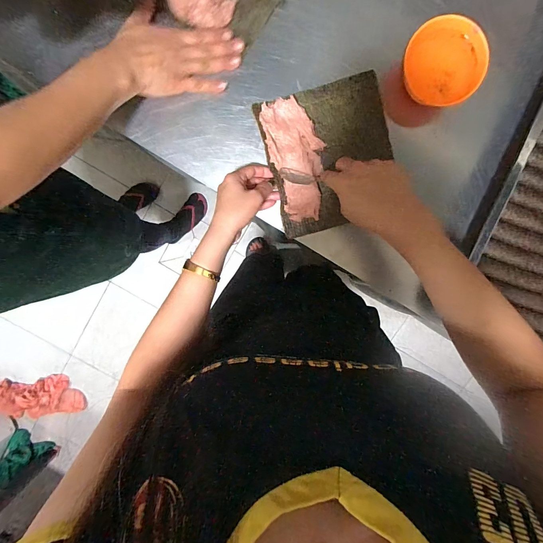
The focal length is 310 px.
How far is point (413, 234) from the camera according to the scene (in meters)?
0.330

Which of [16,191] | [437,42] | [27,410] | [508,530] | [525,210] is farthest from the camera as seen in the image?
[27,410]

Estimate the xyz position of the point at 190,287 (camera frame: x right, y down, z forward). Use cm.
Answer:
(-9.8, 2.0, 37.0)

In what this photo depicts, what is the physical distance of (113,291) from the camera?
1.327 m

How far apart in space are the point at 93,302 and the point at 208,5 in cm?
124.3

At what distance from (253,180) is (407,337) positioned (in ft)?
3.671

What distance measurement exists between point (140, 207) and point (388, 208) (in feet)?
3.761

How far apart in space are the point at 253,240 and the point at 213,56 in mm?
875

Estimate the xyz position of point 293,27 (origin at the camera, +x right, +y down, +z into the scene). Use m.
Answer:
(0.031, -0.350, 0.439)

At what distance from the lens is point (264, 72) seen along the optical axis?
442 mm

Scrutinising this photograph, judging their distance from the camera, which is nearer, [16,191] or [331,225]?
[16,191]

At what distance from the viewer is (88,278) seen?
2.270ft

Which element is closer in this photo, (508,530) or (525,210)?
(508,530)

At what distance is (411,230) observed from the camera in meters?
0.331

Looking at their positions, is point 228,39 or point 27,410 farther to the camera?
point 27,410

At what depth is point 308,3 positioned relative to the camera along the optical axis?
1.428 ft

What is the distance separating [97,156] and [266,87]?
104.9 centimetres

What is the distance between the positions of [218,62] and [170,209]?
98.2 cm

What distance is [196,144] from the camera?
0.460 m

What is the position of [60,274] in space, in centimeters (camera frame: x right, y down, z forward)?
(-43.4, 0.7, 62.7)

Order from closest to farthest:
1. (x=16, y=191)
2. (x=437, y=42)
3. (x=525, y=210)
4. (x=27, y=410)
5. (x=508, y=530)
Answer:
(x=508, y=530), (x=16, y=191), (x=437, y=42), (x=525, y=210), (x=27, y=410)

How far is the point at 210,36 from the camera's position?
423 millimetres

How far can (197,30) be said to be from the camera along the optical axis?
41.9 centimetres
